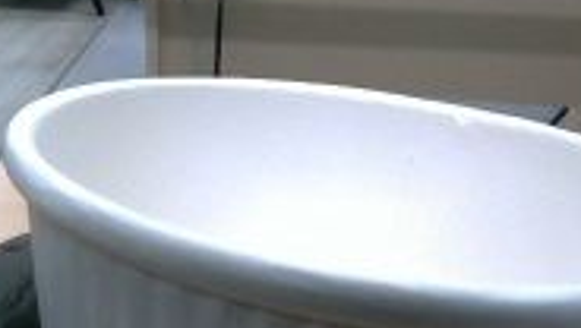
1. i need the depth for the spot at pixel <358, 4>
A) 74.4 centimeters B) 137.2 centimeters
B
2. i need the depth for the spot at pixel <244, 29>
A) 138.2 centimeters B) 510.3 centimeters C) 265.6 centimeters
A
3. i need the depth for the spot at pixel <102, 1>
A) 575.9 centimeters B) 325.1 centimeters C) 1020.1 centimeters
B
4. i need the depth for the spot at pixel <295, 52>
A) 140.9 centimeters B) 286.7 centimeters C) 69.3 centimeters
A
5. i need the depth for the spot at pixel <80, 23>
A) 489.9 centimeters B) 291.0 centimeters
B
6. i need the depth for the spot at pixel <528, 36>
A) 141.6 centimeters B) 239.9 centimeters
A
